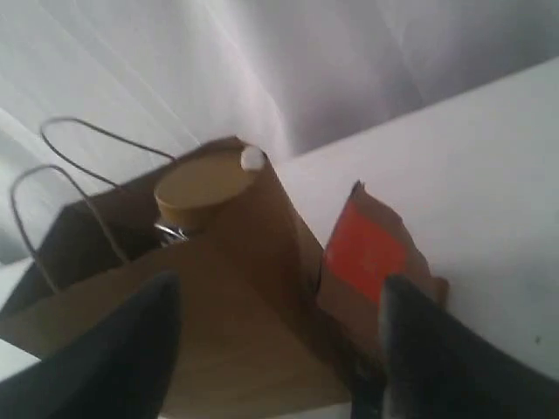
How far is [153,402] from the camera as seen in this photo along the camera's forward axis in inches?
3.88

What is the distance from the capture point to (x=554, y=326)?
39.4 centimetres

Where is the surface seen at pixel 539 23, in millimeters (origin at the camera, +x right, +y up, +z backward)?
(419, 270, -698)

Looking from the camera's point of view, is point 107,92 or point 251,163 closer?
point 251,163

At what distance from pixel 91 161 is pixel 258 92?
1.510 ft

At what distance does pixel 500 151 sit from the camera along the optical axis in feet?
1.902

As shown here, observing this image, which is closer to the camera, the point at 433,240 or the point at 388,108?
the point at 433,240

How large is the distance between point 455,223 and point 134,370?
50.8cm

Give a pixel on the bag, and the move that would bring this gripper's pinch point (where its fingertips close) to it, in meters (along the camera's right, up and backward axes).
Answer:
(228, 350), offset (-0.045, -0.104, -0.253)

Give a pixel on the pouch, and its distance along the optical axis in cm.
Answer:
(376,253), 39.3 cm

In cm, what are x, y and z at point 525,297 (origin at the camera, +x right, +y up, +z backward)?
(24.2, -10.4, -42.6)

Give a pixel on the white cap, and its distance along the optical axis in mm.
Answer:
[251, 157], 344 mm

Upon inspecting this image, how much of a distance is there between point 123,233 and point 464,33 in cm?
61.9

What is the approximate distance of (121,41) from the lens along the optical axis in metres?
0.795

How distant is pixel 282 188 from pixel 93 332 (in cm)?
30.5

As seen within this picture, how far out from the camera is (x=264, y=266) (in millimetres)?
336

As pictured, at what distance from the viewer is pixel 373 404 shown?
1.330 feet

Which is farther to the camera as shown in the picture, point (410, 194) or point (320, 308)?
point (410, 194)

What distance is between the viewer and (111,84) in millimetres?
862

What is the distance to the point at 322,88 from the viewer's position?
2.649ft
